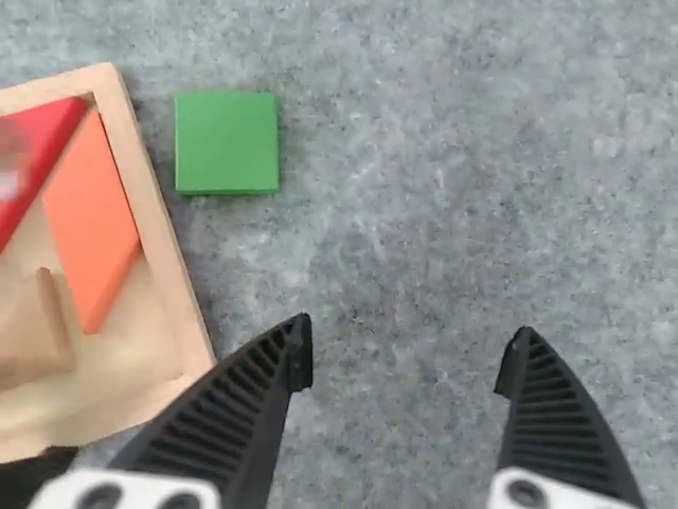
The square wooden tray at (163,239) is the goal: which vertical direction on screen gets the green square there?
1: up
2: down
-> 2
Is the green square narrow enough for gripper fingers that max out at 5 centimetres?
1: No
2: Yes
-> 2
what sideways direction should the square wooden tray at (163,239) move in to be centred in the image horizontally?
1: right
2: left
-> 1
